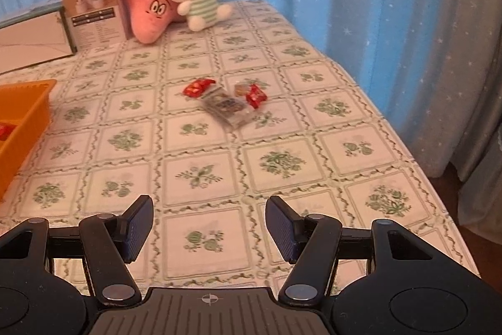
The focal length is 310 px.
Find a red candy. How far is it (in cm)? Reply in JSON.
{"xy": [199, 87], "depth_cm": 49.0}
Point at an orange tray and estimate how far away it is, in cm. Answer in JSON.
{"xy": [34, 110], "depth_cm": 41.7}
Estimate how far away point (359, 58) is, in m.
0.919
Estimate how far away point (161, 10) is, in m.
0.678
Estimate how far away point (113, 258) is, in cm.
6.9
